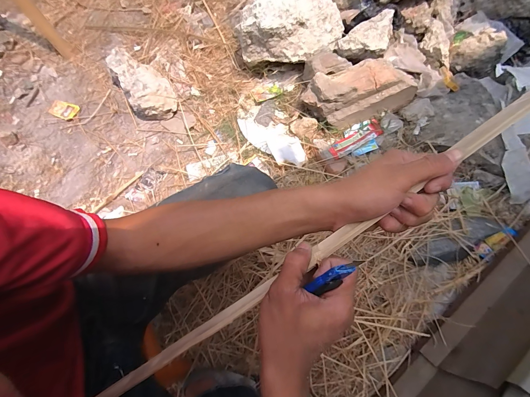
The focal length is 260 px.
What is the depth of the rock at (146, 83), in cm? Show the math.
Endpoints: (118, 46), (166, 120)
True span: about 32.2 cm
Apparent span = sqrt((166 - 118)^2 + (120 - 46)^2) = 88 px
Depth = focal length * true span / apparent span = 260 * 32.2 / 88 = 95.1 cm
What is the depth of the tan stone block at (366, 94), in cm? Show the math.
Endpoints: (309, 110), (410, 75)
True span: about 35.8 cm
Apparent span = sqrt((410 - 309)^2 + (110 - 75)^2) = 107 px
Depth = focal length * true span / apparent span = 260 * 35.8 / 107 = 87.0 cm
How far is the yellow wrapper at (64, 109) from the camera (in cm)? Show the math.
Endpoints: (51, 105), (77, 114)
True span: about 10.3 cm
Apparent span = sqrt((77 - 51)^2 + (114 - 105)^2) = 28 px
Depth = focal length * true span / apparent span = 260 * 10.3 / 28 = 95.6 cm
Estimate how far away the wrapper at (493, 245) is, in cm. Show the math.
Endpoints: (478, 256), (512, 228)
True span: about 13.5 cm
Apparent span = sqrt((512 - 478)^2 + (256 - 228)^2) = 44 px
Depth = focal length * true span / apparent span = 260 * 13.5 / 44 = 79.8 cm
